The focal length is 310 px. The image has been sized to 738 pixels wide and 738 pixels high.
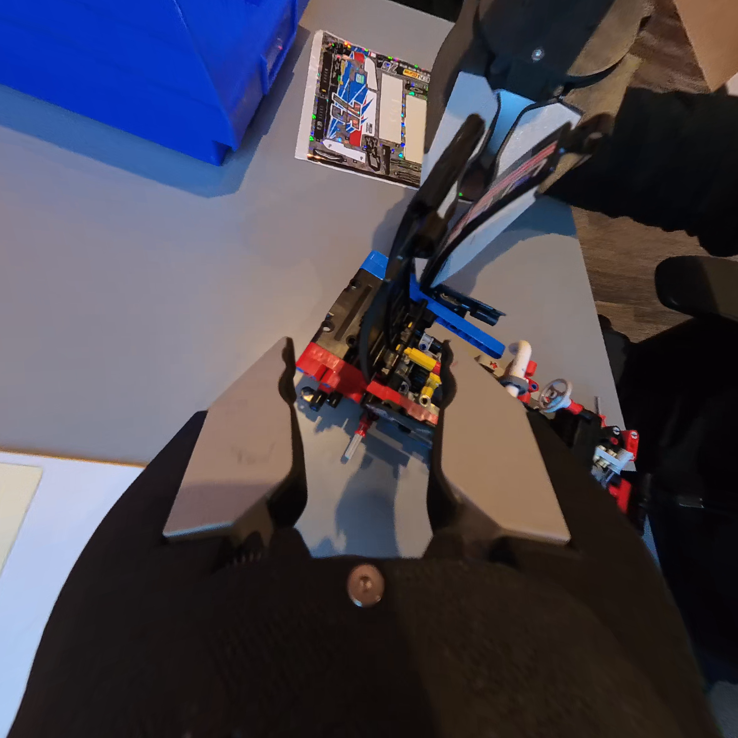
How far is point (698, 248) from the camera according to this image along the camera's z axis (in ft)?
5.105

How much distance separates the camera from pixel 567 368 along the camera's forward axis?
264mm

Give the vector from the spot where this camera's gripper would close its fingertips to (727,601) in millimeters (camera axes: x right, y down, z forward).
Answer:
(298, 209, 105)

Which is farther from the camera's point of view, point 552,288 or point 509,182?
point 552,288

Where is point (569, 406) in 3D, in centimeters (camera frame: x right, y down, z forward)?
(12.5, 2.3, 19.2)

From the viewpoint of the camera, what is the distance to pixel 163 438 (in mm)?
177

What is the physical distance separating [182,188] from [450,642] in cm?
28.2

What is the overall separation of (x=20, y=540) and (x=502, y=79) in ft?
1.079

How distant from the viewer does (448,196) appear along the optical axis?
0.157 m

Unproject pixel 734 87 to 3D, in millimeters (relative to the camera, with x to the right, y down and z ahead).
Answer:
(2255, -1740, 1911)

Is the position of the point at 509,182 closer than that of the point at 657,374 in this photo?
Yes

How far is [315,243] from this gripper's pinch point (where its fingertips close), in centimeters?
12.3

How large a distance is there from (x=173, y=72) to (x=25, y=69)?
0.107 meters

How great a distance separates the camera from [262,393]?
97mm

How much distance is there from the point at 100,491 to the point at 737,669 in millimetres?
519

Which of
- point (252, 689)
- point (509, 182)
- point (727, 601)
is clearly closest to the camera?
point (252, 689)

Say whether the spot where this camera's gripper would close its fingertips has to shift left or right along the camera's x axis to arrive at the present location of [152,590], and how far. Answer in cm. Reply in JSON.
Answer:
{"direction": "left", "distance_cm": 3.7}

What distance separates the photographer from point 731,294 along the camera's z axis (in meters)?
0.368

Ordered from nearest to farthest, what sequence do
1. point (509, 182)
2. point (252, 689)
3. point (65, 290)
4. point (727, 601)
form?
1. point (252, 689)
2. point (509, 182)
3. point (65, 290)
4. point (727, 601)

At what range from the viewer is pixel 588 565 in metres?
0.056

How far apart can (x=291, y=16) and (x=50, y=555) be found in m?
0.382

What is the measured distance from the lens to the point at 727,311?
36.1cm

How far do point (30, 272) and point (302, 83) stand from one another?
258 mm

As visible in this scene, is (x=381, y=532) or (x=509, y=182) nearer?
(x=509, y=182)

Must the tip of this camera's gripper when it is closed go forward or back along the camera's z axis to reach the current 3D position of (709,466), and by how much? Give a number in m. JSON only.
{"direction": "forward", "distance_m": 0.119}

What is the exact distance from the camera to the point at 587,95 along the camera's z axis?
0.146 meters

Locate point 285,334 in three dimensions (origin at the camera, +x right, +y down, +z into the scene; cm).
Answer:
(-5.7, -2.4, 21.1)
